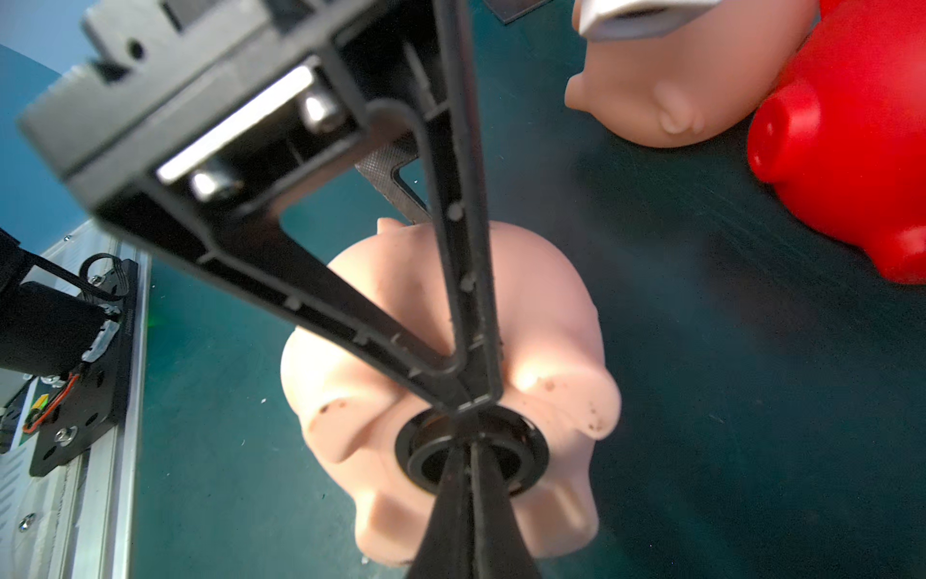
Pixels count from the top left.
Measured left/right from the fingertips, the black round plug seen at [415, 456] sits 13 mm left.
